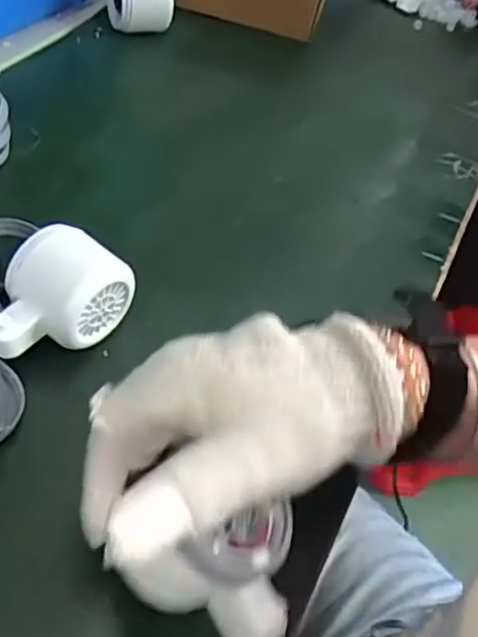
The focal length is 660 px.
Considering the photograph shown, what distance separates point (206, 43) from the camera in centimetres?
68.5

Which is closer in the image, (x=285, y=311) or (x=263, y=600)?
(x=263, y=600)

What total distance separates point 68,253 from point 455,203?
1.105 ft

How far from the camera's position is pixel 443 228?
1.729 feet

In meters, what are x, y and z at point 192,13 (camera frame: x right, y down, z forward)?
(-0.051, -0.329, 0.704)

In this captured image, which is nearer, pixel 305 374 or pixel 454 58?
pixel 305 374

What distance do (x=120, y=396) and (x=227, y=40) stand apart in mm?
538

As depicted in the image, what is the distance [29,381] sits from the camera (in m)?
0.363

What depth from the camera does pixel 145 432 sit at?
0.266m

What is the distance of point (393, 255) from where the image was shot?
1.752 ft

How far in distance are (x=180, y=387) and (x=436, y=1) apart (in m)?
0.789

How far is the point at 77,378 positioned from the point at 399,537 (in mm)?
296

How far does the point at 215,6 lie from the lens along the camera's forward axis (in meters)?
0.699

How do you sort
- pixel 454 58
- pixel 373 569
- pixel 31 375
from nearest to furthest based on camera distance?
pixel 31 375
pixel 373 569
pixel 454 58

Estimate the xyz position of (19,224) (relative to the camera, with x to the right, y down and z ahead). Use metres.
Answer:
(-0.147, -0.063, 0.435)

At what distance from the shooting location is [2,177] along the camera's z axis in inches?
18.79

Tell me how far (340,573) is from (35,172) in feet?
1.224

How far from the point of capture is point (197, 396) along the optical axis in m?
0.261

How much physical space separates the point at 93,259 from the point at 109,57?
0.353 metres

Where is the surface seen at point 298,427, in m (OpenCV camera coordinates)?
(0.022, 0.042, 0.252)

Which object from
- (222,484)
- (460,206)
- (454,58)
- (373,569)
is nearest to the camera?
(222,484)

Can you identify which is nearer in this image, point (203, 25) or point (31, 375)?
point (31, 375)

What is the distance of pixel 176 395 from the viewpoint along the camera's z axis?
262 mm
